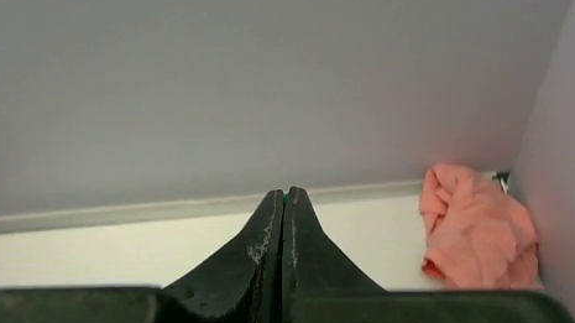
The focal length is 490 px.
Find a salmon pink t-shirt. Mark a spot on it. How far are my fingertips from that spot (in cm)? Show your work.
Where the fingertips would meet: at (288, 198), depth: about 14.9 cm
Salmon pink t-shirt: at (479, 229), depth: about 70.7 cm
Ahead = object depth - fingertip depth = 70.7 - 14.9 = 55.8 cm
Right of the fingertips: about 25.7 cm
Down from the fingertips: about 11.8 cm
Total distance = sqrt(ahead^2 + right^2 + down^2) = sqrt(55.8^2 + 25.7^2 + 11.8^2) = 62.6 cm
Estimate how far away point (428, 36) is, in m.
0.62
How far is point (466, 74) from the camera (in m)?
0.67
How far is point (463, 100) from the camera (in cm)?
70.5
